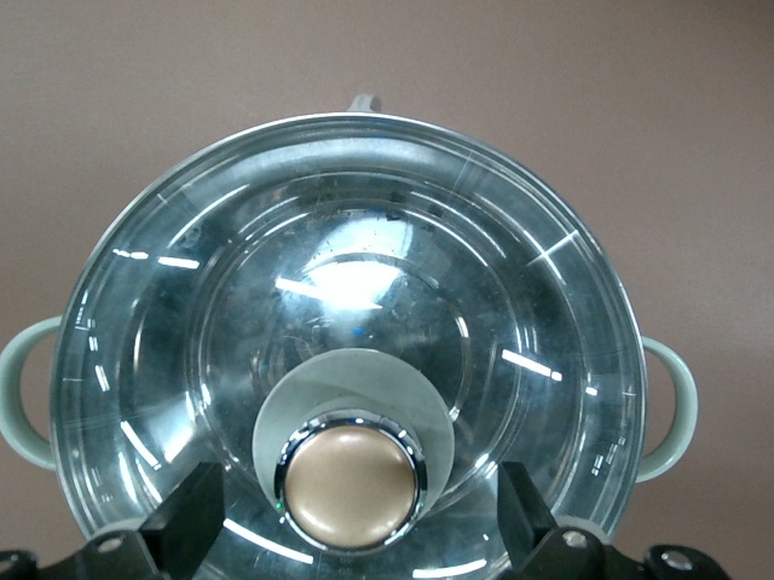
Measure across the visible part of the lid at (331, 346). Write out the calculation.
Real size ~ 23.4 cm
Edge pixels: (59, 346), (639, 346)
Size in pixels = 639 - 59 = 580 px
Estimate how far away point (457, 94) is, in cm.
31.3
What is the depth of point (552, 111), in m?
0.316
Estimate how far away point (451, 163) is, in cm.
18.6
